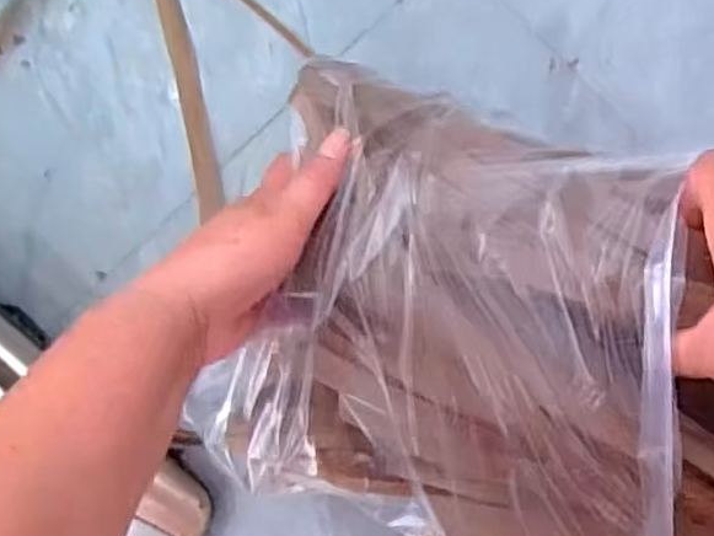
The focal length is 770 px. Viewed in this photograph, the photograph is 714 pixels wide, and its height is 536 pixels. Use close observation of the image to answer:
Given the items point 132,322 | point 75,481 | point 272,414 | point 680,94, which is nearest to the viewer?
point 75,481

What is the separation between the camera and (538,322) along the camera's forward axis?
1.099 feet

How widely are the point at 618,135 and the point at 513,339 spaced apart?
0.23 meters

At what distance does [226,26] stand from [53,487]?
1.306 feet

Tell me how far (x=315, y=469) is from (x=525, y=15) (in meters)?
0.34

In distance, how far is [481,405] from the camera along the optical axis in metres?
0.35

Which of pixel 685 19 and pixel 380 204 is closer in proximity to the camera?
pixel 380 204

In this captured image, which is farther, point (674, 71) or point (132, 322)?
point (674, 71)

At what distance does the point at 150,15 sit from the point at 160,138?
0.09 metres

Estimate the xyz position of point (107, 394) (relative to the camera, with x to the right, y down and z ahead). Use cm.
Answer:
(-9.5, 4.9, 31.1)

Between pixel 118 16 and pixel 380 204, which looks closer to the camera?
pixel 380 204

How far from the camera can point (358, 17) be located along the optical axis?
56.6 centimetres

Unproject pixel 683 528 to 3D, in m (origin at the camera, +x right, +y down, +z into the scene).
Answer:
(0.147, 0.117, 0.327)

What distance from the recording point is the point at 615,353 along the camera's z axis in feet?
1.05

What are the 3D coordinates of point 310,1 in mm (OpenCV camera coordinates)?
(-31, -191, 579)

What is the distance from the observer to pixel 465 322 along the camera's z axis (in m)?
0.35

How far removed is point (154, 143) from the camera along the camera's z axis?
1.955 feet

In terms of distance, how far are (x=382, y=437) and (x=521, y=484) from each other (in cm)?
7.6

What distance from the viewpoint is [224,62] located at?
589 mm

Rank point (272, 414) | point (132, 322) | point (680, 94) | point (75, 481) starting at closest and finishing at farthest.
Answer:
point (75, 481) → point (132, 322) → point (272, 414) → point (680, 94)

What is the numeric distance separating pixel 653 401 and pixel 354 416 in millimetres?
153

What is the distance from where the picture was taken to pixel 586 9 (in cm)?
52.6

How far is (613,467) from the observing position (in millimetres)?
331
